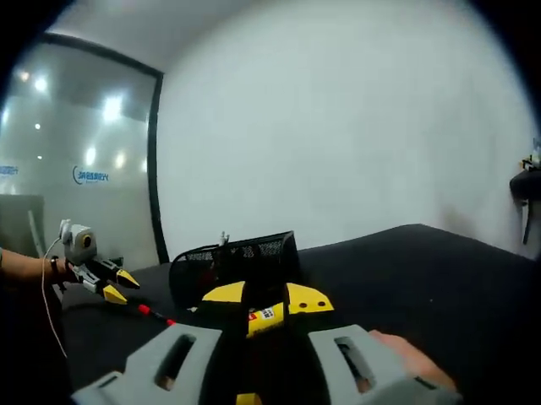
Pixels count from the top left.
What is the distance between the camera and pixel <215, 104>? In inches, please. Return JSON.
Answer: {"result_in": 31.5}
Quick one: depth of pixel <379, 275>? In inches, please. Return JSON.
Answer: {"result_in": 8.9}
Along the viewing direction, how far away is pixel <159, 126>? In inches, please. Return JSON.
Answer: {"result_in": 40.4}
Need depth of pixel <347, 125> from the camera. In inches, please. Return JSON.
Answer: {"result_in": 21.5}
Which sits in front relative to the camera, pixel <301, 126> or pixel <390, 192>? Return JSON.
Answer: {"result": "pixel <390, 192>"}
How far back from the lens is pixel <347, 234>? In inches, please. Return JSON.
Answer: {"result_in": 21.9}
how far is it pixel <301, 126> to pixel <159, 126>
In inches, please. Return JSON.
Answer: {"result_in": 40.6}
